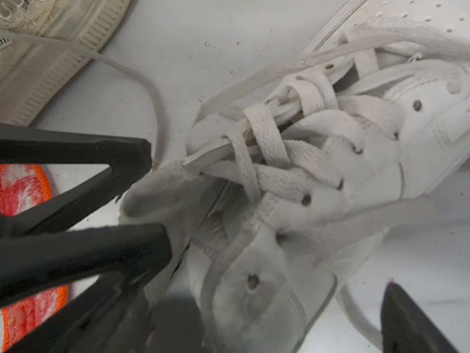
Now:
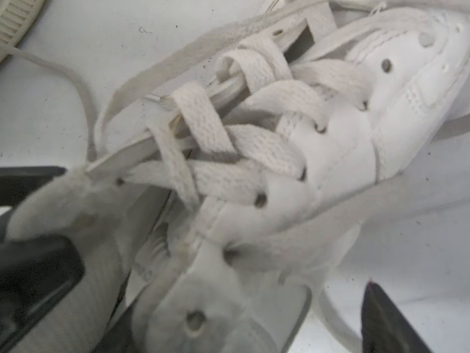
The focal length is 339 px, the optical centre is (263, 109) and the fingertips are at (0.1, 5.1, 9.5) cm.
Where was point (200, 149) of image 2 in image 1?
[263, 155]
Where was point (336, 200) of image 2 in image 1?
[365, 209]
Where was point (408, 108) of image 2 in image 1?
[434, 142]
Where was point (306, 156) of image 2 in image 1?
[344, 170]
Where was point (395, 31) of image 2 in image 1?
[426, 78]
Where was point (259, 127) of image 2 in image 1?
[309, 143]
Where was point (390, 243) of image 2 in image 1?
[424, 247]
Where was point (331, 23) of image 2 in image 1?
[374, 64]
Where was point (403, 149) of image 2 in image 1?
[427, 175]
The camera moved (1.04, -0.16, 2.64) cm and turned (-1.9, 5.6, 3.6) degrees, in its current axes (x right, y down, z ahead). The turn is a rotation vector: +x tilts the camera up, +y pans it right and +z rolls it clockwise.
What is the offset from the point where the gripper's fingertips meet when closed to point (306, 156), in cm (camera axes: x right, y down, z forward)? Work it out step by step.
In image 1: (344, 170)
Lens distortion: small
Corrected for the turn = (344, 170) rotated by (1.9, -5.6, -3.6) degrees = (313, 153)
Shift in x = 313 - 306 = 7 px, too small to triangulate
Depth ~ 9.7 cm
Right of the camera = (x - centre x) * depth / focal length = (306 - 263) * 9.7 / 339 = 1.2 cm
Down from the camera = (y - centre y) * depth / focal length = (156 - 109) * 9.7 / 339 = 1.3 cm
Offset = (right, down, depth) - fingertips = (1.2, 1.3, 9.7) - (0.1, 5.1, 9.5) = (1.1, -3.8, 0.2) cm
Would closing now pinch that exact spot? no
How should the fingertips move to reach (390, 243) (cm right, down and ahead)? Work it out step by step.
In image 1: (424, 247)
Lens distortion: small
Corrected for the turn = (424, 247) rotated by (1.9, -5.6, -3.6) degrees = (391, 220)
Shift in y = 220 - 243 = -23 px
Pixels from centre = 220 - 109 = 111 px
Depth = (focal length * move down - pixels from centre * move ahead) / shift = (339 * (-0.16) - 111 * 2.64) / (-23) = (-54.24 - 293.04) / (-23) = -347.28 / (-23) = 15.1 cm
Right of the camera ~ 5.7 cm
Down from the camera ~ 5.6 cm
Offset = (right, down, depth) - fingertips = (5.7, 5.6, 15.1) - (0.1, 5.1, 9.5) = (5.6, 0.5, 5.6) cm
Would closing now pinch that exact spot? no
